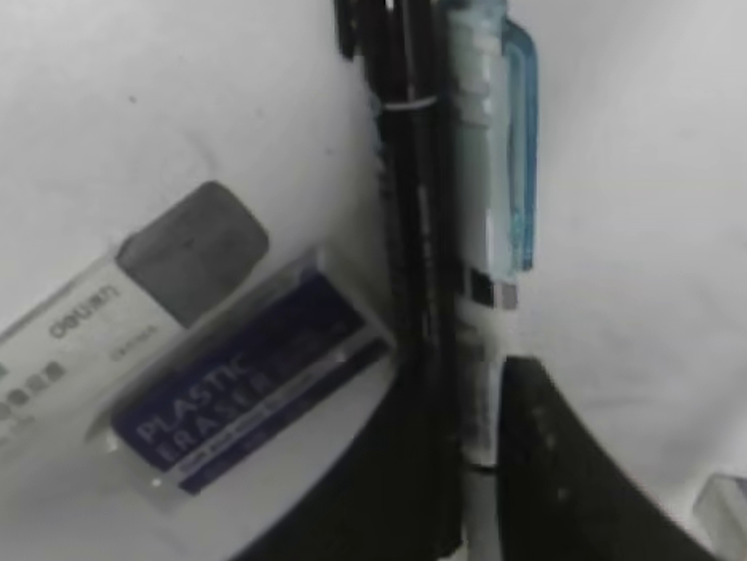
- How far to go forward till I'm level with the black pen at x=398, y=141? No need to be exact.
- 12 mm.
- How far left or right should I steer the arm to line up with the black pen at x=398, y=141? No need to be exact.
- 11 mm to the left.
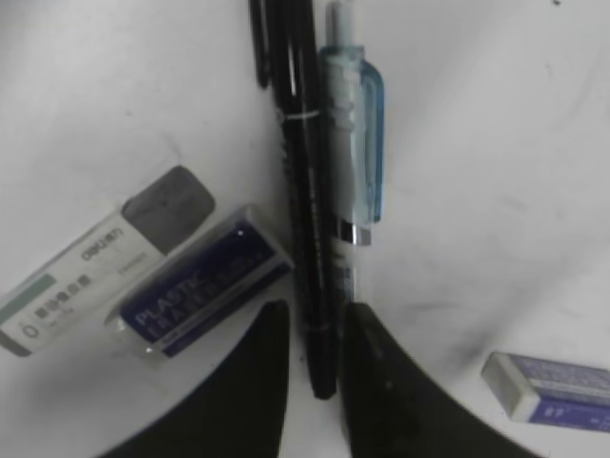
- How far to go forward till I'm level with the black pen at x=303, y=191? No need to be exact.
- 10 mm.
- How far left or right should I steer the arm to line up with the grey-white eraser at x=87, y=272?
Options: 57 mm to the right | 57 mm to the left
- 57 mm to the left
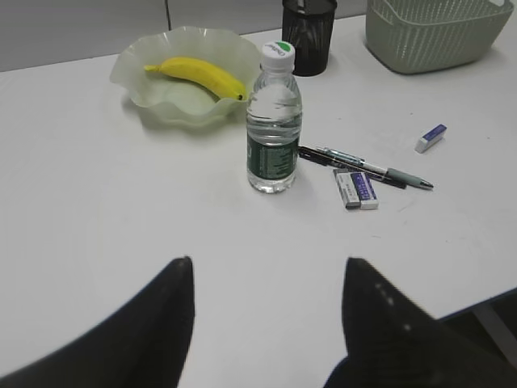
- How far to go forward till I'm level with the bottle at x=274, y=130?
Options: 131 mm | 288 mm | 633 mm
- 288 mm
- How far left or right should I steer the arm to line up with the bottle at x=274, y=130? No need to be exact.
- 11 mm to the right.
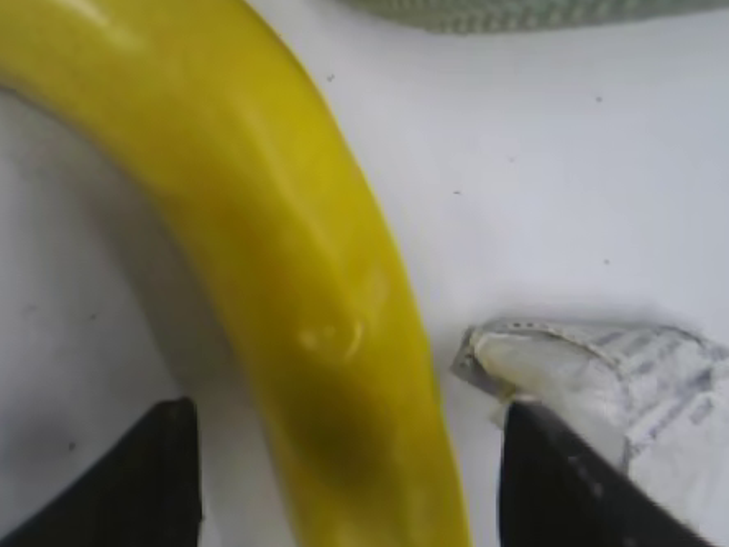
- How far to go forward till I'm level with the waste paper at x=613, y=373?
Options: 33 mm | 99 mm | 57 mm | 172 mm
- 33 mm
- How far left or right should I steer the arm to line up with the waste paper at x=613, y=373?
Options: 49 mm to the right | 49 mm to the left
- 49 mm to the right
